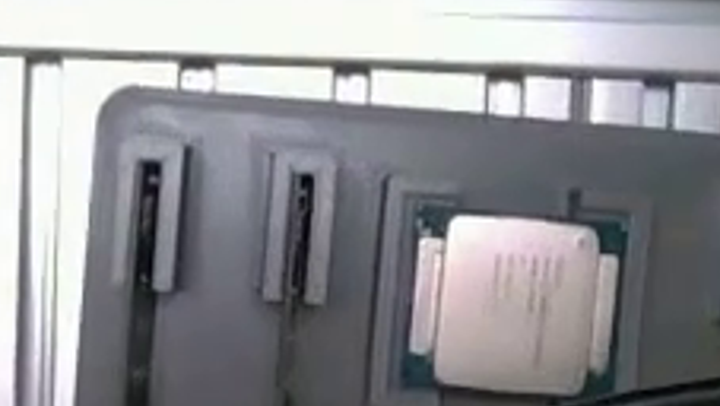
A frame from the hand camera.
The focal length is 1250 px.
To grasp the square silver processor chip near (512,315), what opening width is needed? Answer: approx. 48 mm
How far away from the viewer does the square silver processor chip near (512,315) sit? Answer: approx. 303 mm
